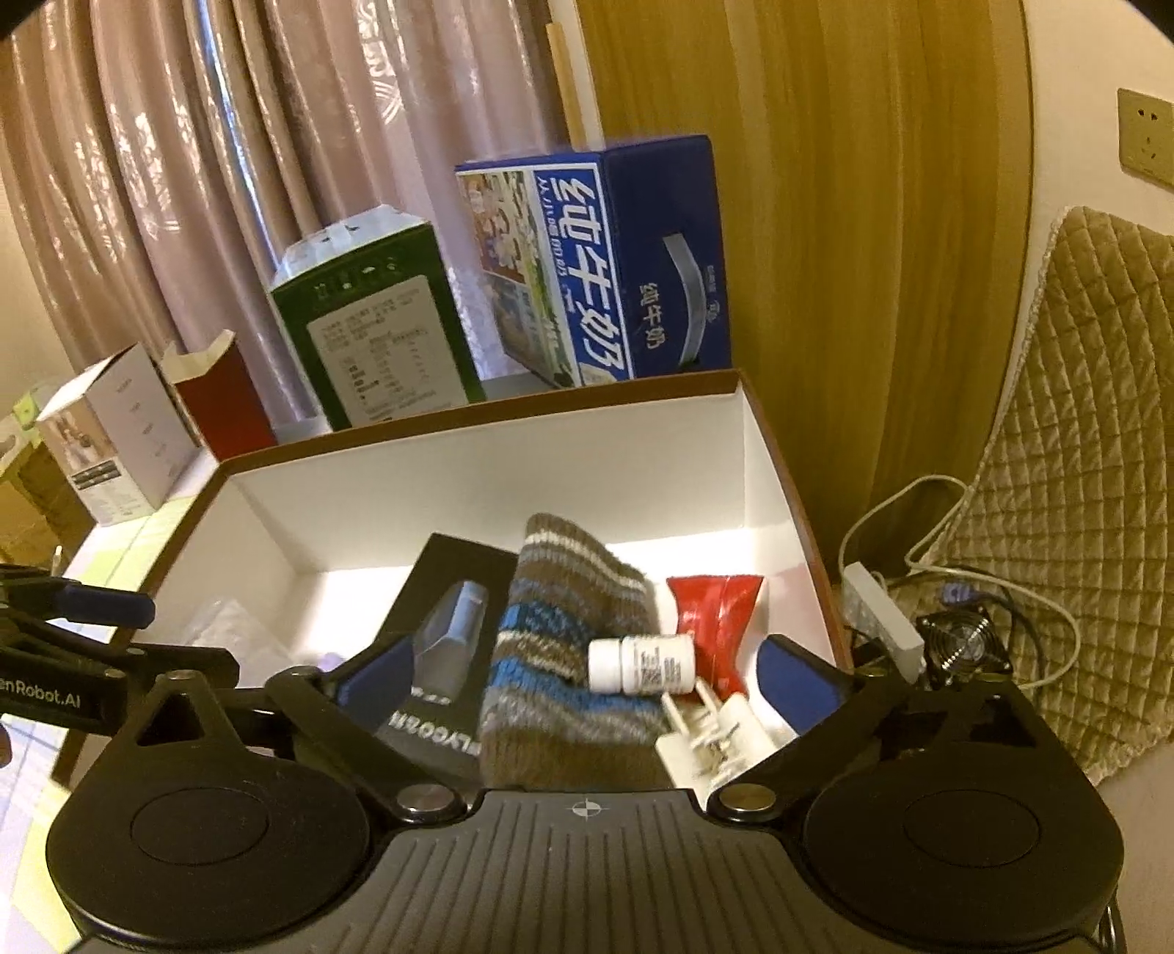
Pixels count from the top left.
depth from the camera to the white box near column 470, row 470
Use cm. Estimated at 32 cm.
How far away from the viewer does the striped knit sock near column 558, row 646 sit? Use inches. Approximately 9 in.
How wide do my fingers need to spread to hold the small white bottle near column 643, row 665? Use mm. Looks like 27 mm.
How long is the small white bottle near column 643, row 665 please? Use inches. Roughly 2 in.
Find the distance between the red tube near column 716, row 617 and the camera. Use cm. The depth is 26 cm.
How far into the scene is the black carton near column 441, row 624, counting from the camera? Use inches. Depth: 10 in.
